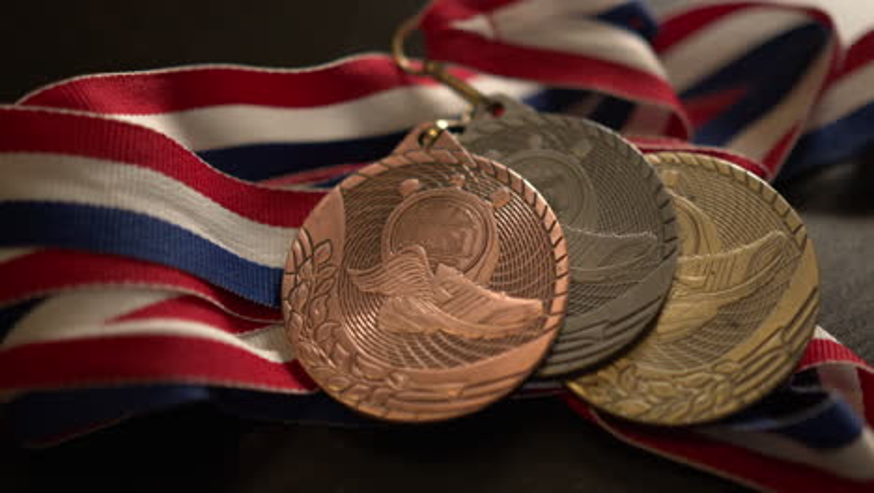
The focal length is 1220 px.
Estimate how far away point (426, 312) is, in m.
0.203
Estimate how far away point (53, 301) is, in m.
0.200
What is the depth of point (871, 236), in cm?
24.2
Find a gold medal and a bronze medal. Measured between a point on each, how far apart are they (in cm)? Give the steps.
Gold medal: pixel (718, 303), depth ≈ 20.7 cm
Bronze medal: pixel (424, 282), depth ≈ 20.7 cm
Gap across the image ≈ 5.0 cm
Depth gap = 20.7 - 20.7 = 0.0 cm
Distance = sqrt(gap across the image^2 + depth gap^2) = sqrt(5.0^2 + 0.0^2) = 5.0 cm
